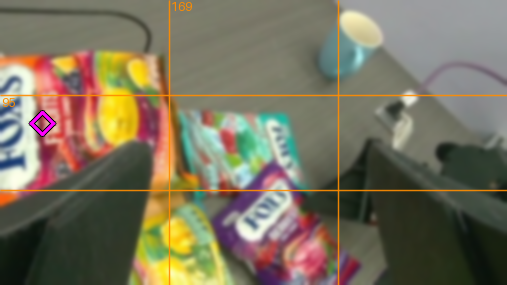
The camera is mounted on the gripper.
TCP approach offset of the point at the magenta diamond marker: 9 centimeters
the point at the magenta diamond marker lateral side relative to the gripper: left
